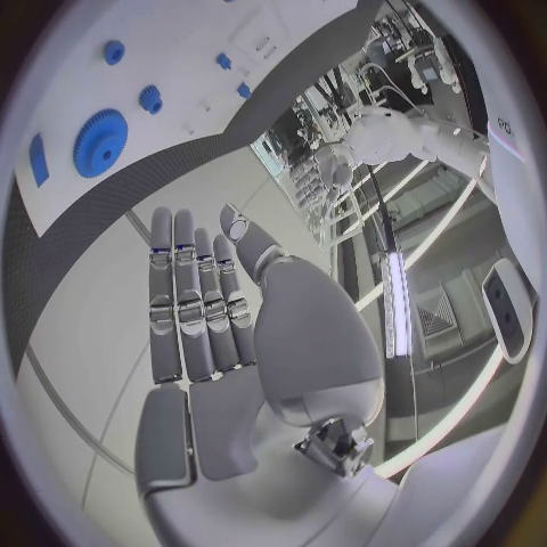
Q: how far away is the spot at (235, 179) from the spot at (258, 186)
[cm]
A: 20.3 cm.
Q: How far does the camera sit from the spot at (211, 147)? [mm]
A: 339 mm.
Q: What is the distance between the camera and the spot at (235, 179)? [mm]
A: 1054 mm.
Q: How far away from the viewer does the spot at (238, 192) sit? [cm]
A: 108.5 cm.
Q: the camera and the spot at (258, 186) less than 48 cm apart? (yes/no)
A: No.
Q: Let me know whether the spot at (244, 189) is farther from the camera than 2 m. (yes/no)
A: No.
